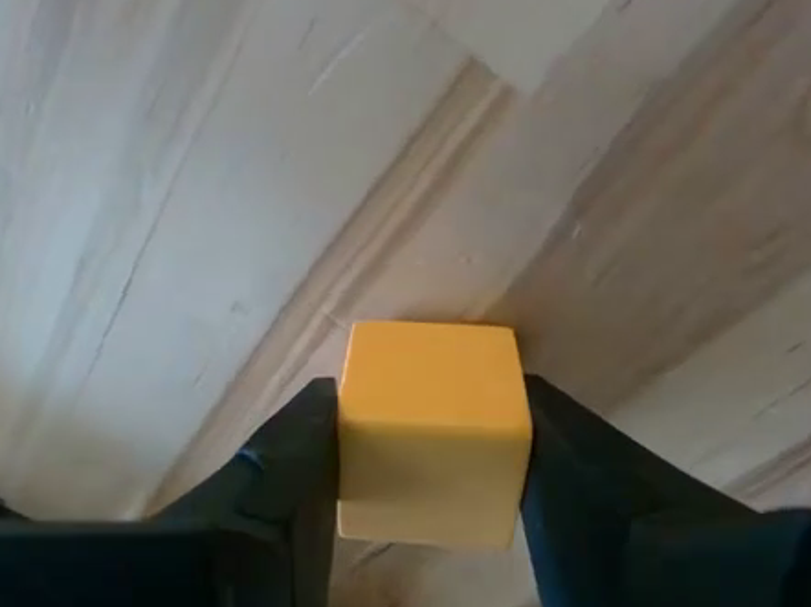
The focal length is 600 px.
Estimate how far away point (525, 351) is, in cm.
10.8
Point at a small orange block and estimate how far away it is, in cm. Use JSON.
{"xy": [433, 411], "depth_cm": 8.6}
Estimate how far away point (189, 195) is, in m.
0.100
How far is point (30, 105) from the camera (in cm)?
9.5
